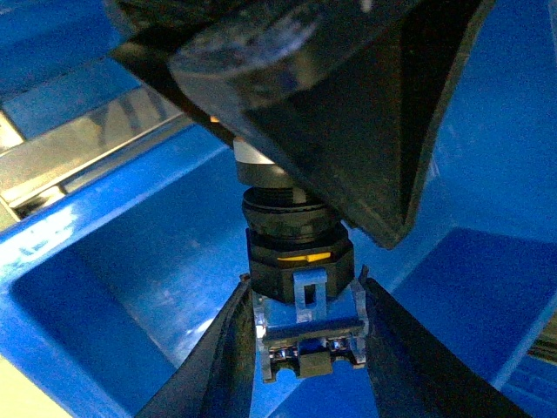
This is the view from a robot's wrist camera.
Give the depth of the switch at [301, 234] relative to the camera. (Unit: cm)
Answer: 8.6 cm
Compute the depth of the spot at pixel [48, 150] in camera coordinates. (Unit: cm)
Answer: 27.4 cm
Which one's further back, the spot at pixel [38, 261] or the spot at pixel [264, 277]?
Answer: the spot at pixel [38, 261]
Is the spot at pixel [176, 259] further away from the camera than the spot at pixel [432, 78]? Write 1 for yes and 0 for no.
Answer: 1
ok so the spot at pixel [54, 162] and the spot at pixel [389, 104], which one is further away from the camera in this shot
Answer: the spot at pixel [54, 162]
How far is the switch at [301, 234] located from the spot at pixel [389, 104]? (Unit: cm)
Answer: 3.6 cm
